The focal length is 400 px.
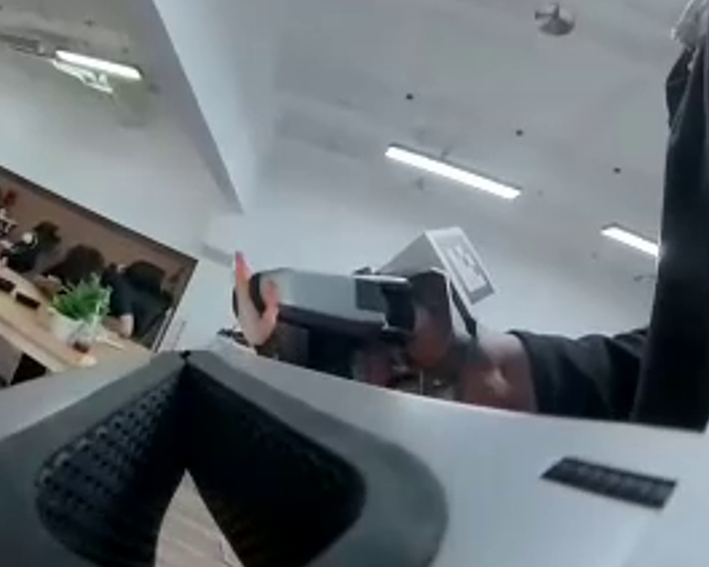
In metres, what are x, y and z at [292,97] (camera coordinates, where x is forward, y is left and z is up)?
(3.828, 0.532, 1.853)

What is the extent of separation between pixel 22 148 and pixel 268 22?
4135mm

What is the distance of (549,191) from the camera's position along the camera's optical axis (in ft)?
14.426

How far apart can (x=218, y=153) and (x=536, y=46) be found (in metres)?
2.428

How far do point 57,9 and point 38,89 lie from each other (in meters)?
1.713

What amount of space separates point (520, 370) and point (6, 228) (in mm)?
5713

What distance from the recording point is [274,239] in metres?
4.415

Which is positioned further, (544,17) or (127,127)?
(127,127)

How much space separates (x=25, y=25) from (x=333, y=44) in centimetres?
398.3

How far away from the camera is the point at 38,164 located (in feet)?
13.396

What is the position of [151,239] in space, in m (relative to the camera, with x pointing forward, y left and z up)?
(4.321, 2.306, 0.427)

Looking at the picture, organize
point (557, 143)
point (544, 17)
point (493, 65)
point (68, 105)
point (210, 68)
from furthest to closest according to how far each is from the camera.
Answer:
1. point (68, 105)
2. point (557, 143)
3. point (493, 65)
4. point (210, 68)
5. point (544, 17)

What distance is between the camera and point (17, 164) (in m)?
4.011

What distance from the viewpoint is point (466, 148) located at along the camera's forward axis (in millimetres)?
4056

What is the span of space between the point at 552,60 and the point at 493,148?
47.74 inches

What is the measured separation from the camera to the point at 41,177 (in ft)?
13.409

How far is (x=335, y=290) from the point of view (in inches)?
9.15

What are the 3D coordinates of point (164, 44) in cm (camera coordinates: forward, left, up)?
(144.8, 79.3, 105.9)

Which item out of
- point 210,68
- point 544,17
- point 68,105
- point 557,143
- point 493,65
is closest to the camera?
point 544,17

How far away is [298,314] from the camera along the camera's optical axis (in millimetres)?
213

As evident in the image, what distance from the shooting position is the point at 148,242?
4.329 metres

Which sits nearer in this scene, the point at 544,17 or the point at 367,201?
the point at 544,17

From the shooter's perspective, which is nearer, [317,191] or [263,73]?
[263,73]
